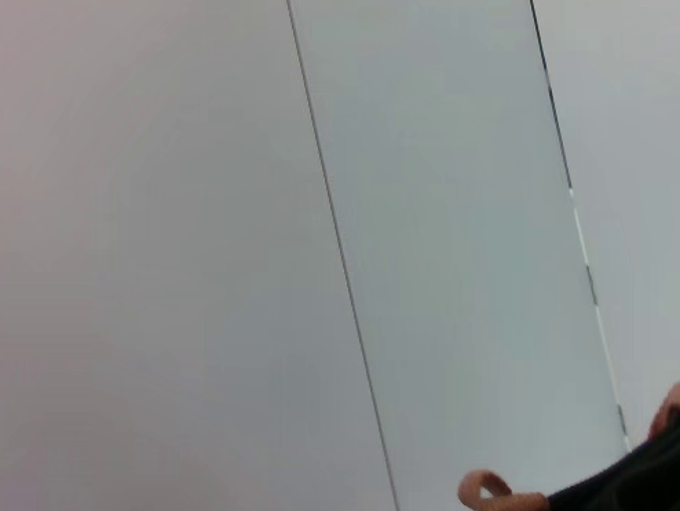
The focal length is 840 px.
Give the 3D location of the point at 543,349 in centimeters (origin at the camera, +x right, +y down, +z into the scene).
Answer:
(19.2, 8.9, 79.5)

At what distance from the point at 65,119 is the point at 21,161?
1.39 inches

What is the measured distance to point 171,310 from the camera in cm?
46.4

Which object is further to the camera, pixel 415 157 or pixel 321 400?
pixel 415 157

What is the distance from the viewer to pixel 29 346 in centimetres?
40.0

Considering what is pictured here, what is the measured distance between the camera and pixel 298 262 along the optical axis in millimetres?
547

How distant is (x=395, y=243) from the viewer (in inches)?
25.03

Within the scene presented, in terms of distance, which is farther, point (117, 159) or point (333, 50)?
point (333, 50)

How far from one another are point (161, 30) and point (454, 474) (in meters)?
0.39

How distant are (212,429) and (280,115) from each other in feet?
0.69

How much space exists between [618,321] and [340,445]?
0.46m

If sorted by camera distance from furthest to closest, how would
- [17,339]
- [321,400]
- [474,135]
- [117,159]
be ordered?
[474,135], [321,400], [117,159], [17,339]

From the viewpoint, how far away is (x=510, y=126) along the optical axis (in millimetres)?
813

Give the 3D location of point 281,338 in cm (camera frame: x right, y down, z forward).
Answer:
(-3.7, 5.2, 52.6)

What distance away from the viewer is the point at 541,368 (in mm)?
789

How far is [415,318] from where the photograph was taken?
0.64 metres

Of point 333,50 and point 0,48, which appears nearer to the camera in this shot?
point 0,48

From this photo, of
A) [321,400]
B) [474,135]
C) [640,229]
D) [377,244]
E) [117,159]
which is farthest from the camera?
[640,229]

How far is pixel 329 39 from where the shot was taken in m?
0.61

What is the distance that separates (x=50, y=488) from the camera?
399mm

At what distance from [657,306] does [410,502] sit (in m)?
0.41

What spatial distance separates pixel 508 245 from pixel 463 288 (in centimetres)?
9.7

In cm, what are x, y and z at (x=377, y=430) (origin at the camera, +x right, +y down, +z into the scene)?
(2.7, 12.3, 58.8)
